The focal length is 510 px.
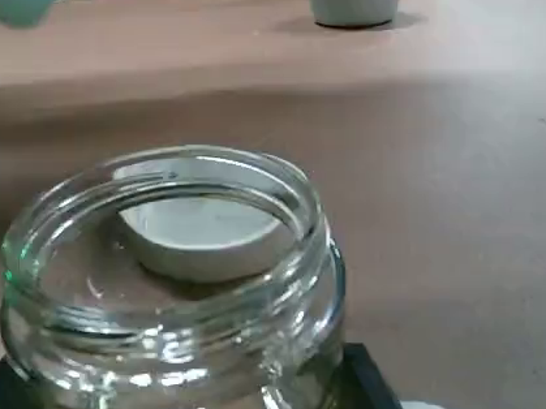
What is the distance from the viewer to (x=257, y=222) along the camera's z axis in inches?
7.47

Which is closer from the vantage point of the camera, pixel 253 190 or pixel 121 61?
pixel 253 190

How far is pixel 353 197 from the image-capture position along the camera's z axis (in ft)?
0.838

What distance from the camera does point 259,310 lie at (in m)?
0.128

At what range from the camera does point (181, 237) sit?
18.7cm

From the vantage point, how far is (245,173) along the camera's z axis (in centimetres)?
19.0

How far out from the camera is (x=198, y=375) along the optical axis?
118 millimetres

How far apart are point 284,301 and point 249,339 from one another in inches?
0.61

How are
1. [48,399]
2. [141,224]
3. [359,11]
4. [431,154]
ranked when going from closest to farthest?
[48,399] < [141,224] < [431,154] < [359,11]

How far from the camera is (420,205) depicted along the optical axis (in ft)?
0.809

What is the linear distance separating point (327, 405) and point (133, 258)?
0.297 feet

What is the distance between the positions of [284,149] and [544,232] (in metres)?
0.143

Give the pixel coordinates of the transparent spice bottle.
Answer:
(176, 314)

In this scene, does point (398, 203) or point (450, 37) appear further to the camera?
point (450, 37)

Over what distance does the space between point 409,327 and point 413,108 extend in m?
0.211

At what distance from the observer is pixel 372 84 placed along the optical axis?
1.334 ft

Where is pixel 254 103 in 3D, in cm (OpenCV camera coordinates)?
(-1.4, -7.7, 38.2)

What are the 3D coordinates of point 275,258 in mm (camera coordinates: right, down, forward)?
(1, 20, 187)
